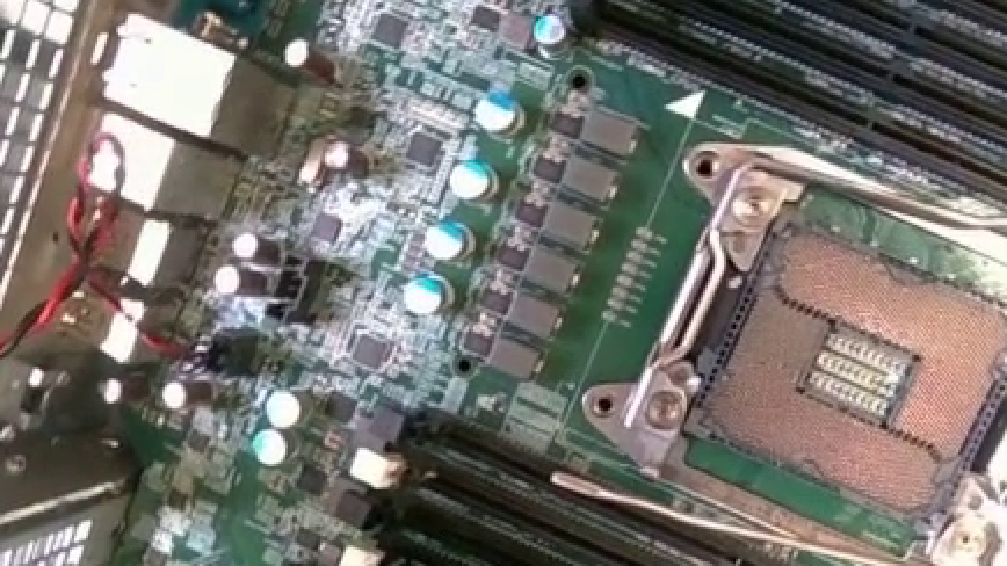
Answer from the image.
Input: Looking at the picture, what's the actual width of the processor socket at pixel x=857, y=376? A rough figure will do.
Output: around 2 inches
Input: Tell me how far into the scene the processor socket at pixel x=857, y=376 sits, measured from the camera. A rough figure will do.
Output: around 8 inches
